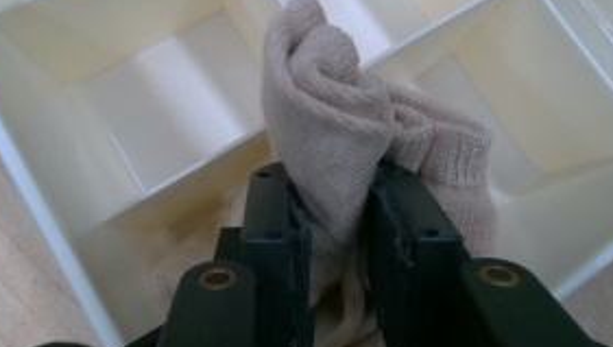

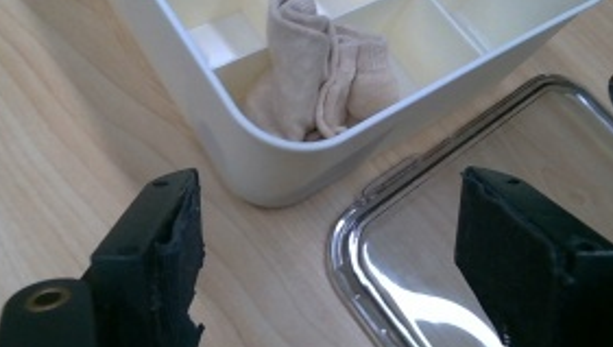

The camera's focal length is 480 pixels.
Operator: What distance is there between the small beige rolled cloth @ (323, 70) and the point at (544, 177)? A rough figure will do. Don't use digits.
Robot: Fifteen centimetres.
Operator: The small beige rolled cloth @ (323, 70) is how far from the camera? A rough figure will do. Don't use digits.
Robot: Eighteen centimetres.
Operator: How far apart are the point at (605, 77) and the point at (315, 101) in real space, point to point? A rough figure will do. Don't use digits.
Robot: Twenty-three centimetres.
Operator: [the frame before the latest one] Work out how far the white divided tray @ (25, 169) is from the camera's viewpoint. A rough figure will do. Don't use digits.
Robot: Eight centimetres.
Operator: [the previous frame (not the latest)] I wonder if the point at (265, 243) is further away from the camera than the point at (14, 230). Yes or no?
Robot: No.
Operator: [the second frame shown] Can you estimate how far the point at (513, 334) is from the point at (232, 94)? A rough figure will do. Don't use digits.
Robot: Sixteen centimetres.
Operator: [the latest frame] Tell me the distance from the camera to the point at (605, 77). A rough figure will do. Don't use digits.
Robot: Thirty-one centimetres.
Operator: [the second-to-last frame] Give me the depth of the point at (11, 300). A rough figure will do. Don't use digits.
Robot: Fourteen centimetres.
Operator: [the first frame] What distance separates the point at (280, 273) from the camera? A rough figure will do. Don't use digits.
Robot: Seven centimetres.
